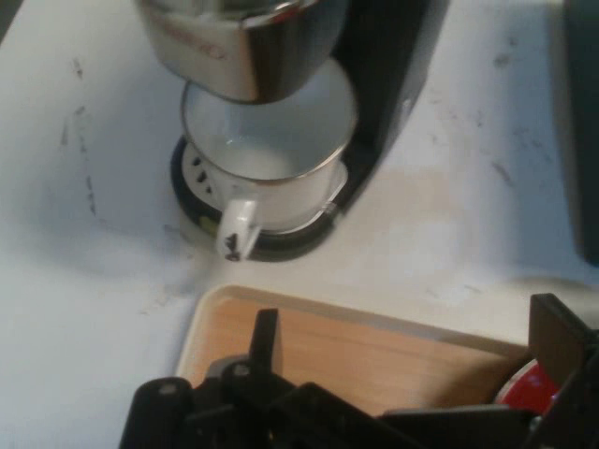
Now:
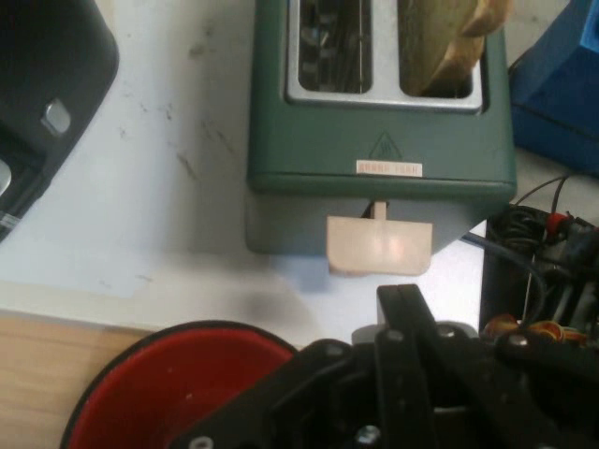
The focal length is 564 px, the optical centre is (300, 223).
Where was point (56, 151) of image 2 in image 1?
[385, 151]
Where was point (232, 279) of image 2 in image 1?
[565, 295]
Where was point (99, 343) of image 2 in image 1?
[435, 354]
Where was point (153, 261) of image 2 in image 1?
[478, 270]
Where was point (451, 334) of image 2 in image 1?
out of view
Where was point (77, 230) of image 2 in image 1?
[398, 234]
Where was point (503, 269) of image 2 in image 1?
out of view
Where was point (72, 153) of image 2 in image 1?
[387, 157]
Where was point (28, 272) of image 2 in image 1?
[354, 274]
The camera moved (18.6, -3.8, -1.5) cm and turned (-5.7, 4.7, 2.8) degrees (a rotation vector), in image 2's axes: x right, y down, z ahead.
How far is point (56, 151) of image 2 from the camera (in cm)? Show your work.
Same point in image 1: (385, 151)
Lens distortion: small
Without the rotation = (385, 151) rotated by (5.7, -4.7, -2.8) degrees = (334, 91)
Disparity in x = 334 − 56 = 278 px
Pixels from centre = 334 − 300 = 34 px
Depth = (focal length × move right − pixels from centre × move ahead) / disparity = (564 × 18.6 − 34 × (-1.5)) / 278 = (10490.4 − (-51)) / 278 = 10541.4 / 278 = 37.9 cm
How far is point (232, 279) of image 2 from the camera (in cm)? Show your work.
Same point in image 1: (565, 295)
Lens distortion: small
Without the rotation = (565, 295) rotated by (5.7, -4.7, -2.8) degrees = (511, 226)
Disparity in x = 511 − 232 = 279 px
Pixels from centre = 511 − 300 = 211 px
Depth = (focal length × move right − pixels from centre × move ahead) / disparity = (564 × 18.6 − 211 × (-1.5)) / 279 = (10490.4 − (-316.5)) / 279 = 10806.9 / 279 = 38.7 cm
